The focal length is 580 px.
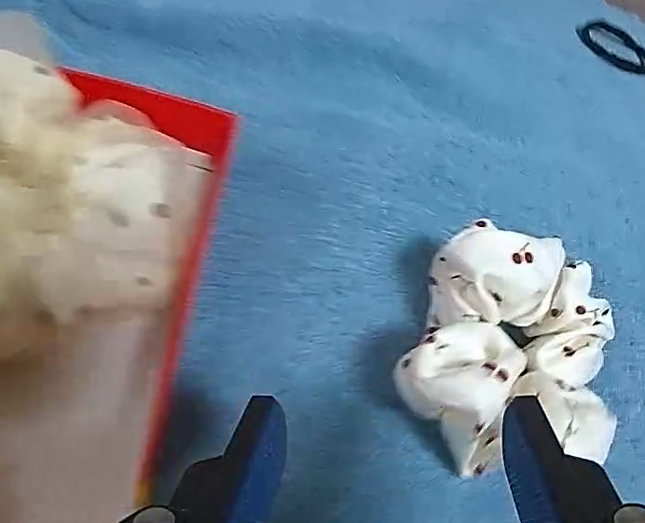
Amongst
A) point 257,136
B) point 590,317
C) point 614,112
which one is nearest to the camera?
point 590,317

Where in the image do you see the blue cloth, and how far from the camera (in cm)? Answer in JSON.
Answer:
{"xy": [308, 13], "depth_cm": 26.8}

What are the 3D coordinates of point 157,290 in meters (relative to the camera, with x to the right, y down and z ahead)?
(-0.045, 0.008, 0.151)

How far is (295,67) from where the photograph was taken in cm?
24.6

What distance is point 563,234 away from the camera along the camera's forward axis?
0.747 feet

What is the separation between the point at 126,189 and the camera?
15.3cm

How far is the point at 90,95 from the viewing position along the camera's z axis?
17.7 centimetres

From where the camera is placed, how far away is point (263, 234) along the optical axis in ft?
0.642

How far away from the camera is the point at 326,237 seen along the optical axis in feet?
0.658

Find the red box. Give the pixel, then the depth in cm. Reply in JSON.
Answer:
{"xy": [192, 236], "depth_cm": 15.8}

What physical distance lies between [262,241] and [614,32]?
12.63 inches

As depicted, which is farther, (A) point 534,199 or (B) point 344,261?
(A) point 534,199

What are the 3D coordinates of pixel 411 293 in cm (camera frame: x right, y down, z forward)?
(3.1, 1.1, 19.6)

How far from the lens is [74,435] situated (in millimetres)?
141

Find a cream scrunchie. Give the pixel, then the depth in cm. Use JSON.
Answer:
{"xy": [1, 199], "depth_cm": 14.5}

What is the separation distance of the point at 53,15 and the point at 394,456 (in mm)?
234

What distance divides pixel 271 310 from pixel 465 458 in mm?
75

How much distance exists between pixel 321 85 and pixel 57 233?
0.140 metres

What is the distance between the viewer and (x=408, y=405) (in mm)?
166

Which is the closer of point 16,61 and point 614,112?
point 16,61

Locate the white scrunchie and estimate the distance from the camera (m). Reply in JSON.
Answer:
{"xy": [509, 334], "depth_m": 0.177}
